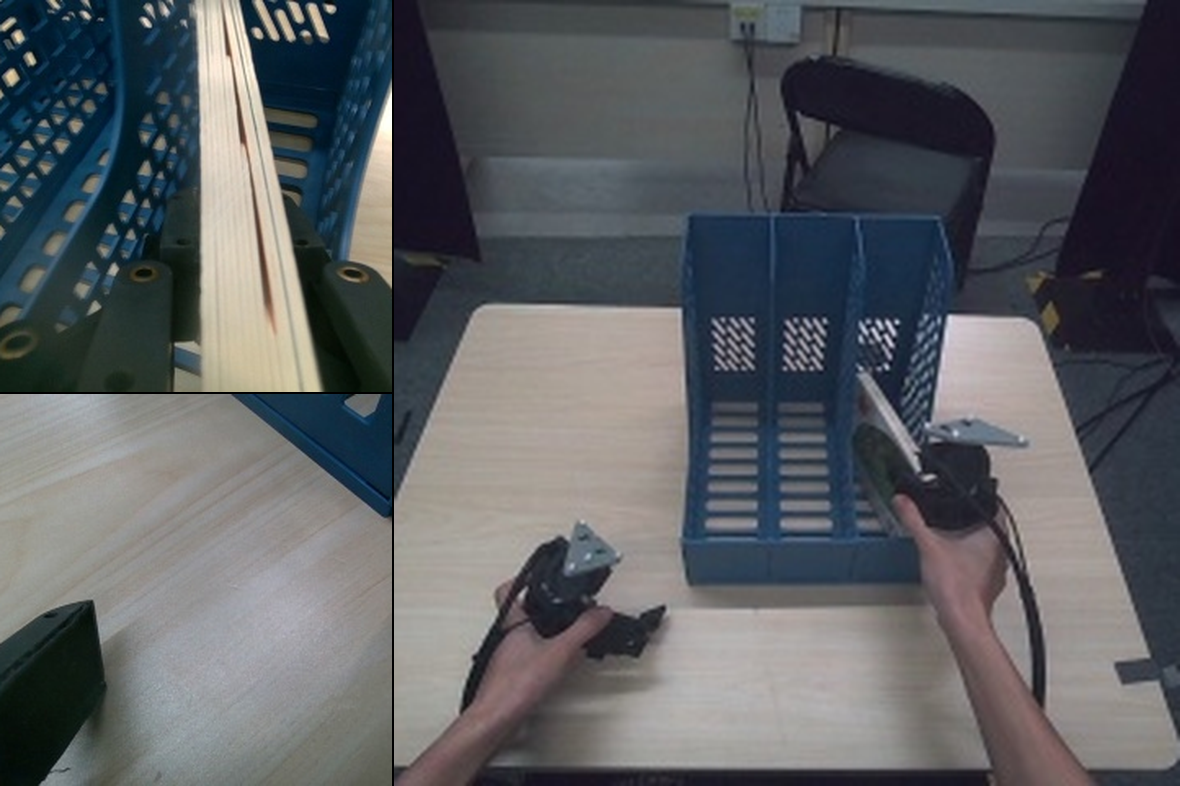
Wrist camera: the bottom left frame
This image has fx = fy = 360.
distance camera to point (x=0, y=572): 12.2 centimetres.
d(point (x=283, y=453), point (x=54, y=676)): 11.2 centimetres.
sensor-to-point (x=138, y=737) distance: 9.4 centimetres.
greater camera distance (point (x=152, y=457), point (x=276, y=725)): Point (x=152, y=457).
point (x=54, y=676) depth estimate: 6.9 centimetres.
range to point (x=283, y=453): 13.4 centimetres.
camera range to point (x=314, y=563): 11.1 centimetres.
